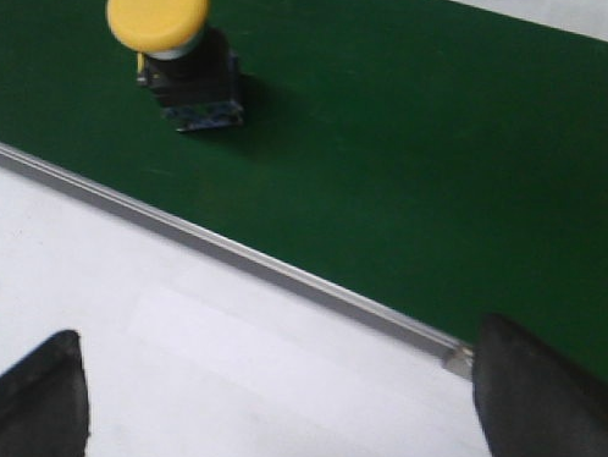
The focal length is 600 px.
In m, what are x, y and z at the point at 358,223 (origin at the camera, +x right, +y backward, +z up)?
(0.023, -0.256, 0.002)

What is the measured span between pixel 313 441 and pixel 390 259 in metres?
0.108

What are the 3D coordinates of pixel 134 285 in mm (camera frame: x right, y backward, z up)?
(-94, -332, -32)

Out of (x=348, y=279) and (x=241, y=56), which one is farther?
(x=241, y=56)

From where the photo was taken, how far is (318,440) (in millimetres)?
299

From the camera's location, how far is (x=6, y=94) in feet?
0.965

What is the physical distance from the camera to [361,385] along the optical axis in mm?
305

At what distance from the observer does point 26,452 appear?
88mm

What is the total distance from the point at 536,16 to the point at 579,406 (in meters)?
0.327

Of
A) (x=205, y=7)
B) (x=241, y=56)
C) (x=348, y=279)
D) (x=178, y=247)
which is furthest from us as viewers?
(x=178, y=247)

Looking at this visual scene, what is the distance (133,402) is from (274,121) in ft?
0.533

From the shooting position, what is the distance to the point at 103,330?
1.070 feet

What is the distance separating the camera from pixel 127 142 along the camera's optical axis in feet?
0.914

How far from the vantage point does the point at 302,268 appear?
253mm

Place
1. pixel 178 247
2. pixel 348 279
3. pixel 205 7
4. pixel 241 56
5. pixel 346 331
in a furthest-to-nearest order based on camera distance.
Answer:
1. pixel 178 247
2. pixel 346 331
3. pixel 241 56
4. pixel 348 279
5. pixel 205 7

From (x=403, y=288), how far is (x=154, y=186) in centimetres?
11.9

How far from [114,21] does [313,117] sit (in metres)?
0.101

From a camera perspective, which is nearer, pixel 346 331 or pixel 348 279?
pixel 348 279

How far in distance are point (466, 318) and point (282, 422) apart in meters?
0.114

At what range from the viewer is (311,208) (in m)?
0.260

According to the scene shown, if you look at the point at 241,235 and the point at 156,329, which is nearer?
the point at 241,235

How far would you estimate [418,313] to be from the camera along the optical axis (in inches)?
9.55

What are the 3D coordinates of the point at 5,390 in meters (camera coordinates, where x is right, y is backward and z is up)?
(-0.044, -0.088, -0.024)
